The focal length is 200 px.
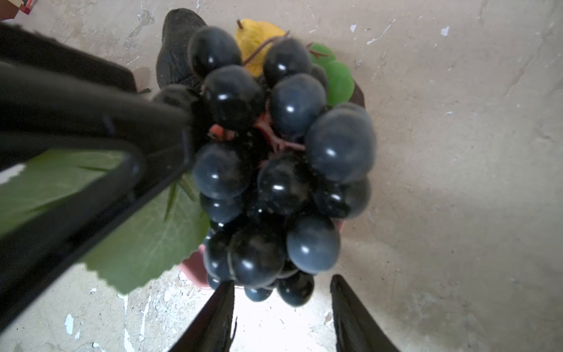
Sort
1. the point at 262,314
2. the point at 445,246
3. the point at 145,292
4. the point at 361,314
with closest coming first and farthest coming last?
1. the point at 361,314
2. the point at 445,246
3. the point at 262,314
4. the point at 145,292

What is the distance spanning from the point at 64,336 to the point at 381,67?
1.245 feet

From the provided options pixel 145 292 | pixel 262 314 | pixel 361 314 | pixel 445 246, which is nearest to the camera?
pixel 361 314

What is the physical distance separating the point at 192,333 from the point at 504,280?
172 millimetres

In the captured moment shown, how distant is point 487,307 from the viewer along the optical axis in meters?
0.118

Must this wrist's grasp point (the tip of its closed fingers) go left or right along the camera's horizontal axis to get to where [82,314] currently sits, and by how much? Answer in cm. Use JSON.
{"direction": "left", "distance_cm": 19.5}

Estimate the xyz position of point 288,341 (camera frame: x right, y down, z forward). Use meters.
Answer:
(0.005, 0.112, 0.143)

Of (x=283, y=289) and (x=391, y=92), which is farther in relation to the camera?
(x=391, y=92)

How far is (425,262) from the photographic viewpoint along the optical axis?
13.1 centimetres

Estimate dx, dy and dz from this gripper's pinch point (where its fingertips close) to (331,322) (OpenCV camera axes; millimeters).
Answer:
(36, 46, 43)

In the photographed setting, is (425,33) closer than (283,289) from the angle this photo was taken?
No

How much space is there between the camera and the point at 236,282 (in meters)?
0.069

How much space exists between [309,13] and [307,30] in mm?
19

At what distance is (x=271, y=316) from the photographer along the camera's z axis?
14.9 cm

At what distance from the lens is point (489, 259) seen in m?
0.123

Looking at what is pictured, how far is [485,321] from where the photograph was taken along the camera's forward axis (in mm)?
117

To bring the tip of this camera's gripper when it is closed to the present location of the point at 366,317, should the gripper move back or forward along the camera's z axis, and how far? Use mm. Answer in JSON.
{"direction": "back", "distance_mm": 28}

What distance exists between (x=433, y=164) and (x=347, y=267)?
0.302 feet

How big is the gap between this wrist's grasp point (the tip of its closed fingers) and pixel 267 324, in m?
0.077

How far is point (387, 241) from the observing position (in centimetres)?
13.9

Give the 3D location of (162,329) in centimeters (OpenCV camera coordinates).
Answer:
(-10.2, 12.4, 17.0)

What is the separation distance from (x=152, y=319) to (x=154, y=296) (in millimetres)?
17

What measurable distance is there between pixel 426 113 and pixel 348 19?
0.109 meters

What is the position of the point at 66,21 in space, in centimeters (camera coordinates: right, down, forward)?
(-34.4, -23.0, 31.8)

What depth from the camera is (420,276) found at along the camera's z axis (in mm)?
130

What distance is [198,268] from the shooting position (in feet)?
0.494

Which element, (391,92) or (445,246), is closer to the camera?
(445,246)
